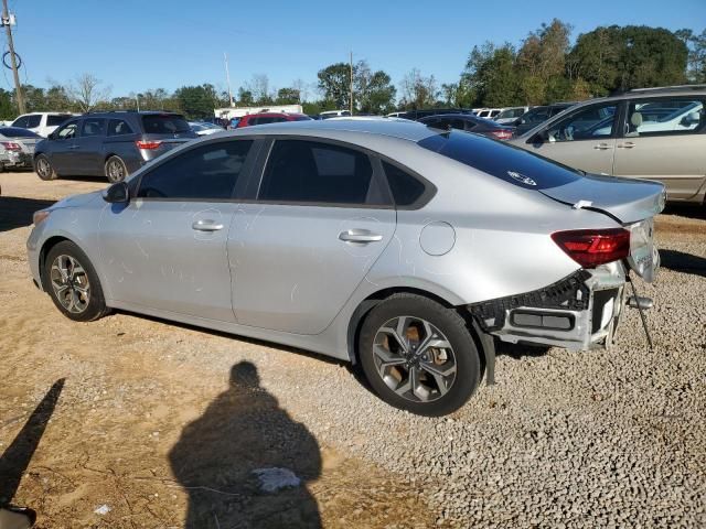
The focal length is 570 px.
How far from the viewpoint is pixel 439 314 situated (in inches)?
118

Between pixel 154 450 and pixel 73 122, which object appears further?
pixel 73 122

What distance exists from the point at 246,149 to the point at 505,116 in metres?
30.2

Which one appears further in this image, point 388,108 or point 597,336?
point 388,108

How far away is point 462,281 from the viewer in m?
2.87

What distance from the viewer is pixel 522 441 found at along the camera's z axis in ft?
9.74

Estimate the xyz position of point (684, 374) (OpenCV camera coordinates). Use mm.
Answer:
(2068, 685, 3549)

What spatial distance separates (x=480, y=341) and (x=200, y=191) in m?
2.14

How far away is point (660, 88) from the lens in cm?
763

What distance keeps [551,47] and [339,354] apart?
66.7 meters

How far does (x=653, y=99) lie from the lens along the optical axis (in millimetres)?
7496

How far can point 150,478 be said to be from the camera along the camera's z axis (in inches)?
108

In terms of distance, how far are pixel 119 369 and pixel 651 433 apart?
130 inches

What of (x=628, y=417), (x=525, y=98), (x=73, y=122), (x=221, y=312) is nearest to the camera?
(x=628, y=417)

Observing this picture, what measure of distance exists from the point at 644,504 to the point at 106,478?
2.49 metres

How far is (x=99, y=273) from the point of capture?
173 inches

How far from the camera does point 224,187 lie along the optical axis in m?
3.79

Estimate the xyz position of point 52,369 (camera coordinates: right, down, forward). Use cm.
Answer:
(-208, 73, 393)

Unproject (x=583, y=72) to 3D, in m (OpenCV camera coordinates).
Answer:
(26.36, -22.06, 65.19)

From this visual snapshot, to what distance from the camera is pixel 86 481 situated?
2750 millimetres

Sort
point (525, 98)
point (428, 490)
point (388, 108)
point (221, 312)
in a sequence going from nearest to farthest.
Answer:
point (428, 490), point (221, 312), point (525, 98), point (388, 108)

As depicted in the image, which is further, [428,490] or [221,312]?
[221,312]

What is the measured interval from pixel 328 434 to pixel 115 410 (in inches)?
51.8
